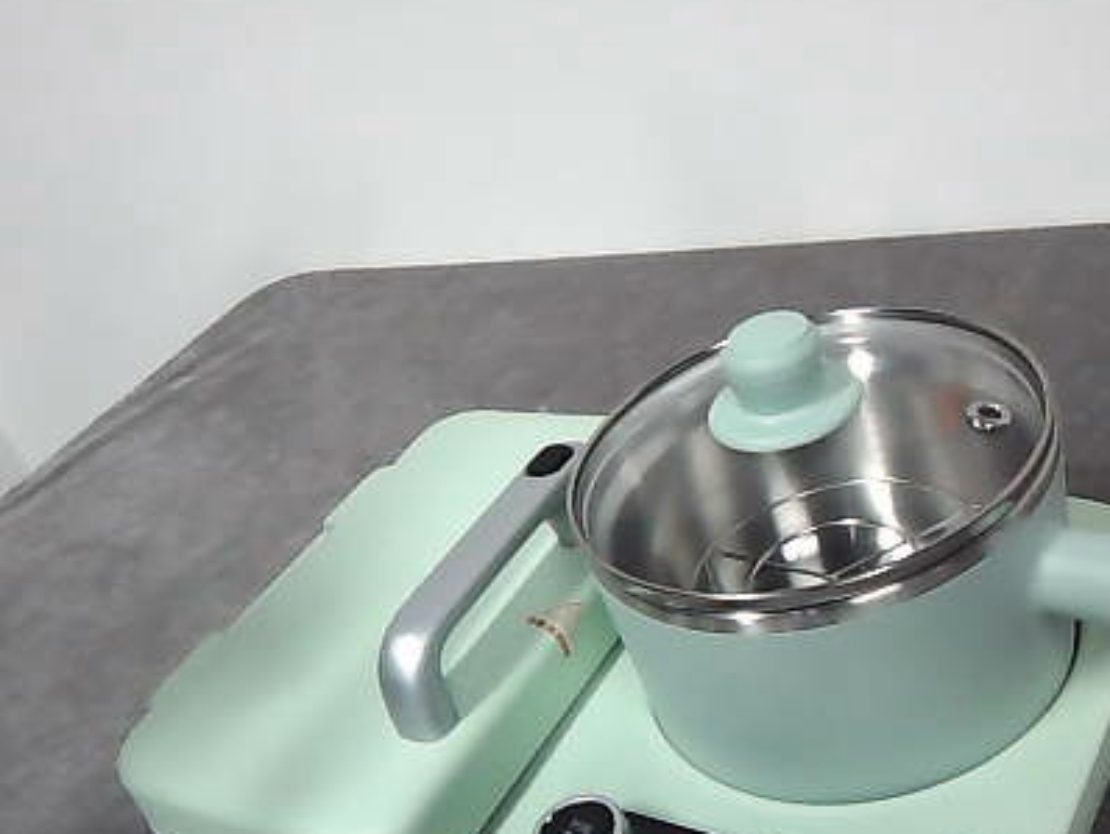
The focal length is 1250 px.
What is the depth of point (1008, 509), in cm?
35.8
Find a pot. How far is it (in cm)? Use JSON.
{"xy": [910, 458], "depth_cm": 38.1}
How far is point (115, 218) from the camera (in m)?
1.176
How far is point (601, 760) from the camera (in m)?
0.457
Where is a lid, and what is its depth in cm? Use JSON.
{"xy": [818, 467], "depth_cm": 39.0}
